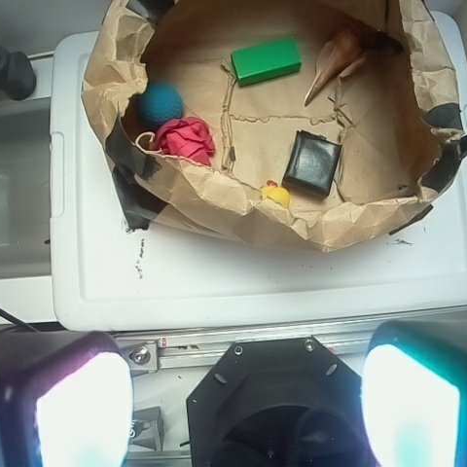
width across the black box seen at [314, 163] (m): 0.041
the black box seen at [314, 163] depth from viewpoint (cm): 27.5
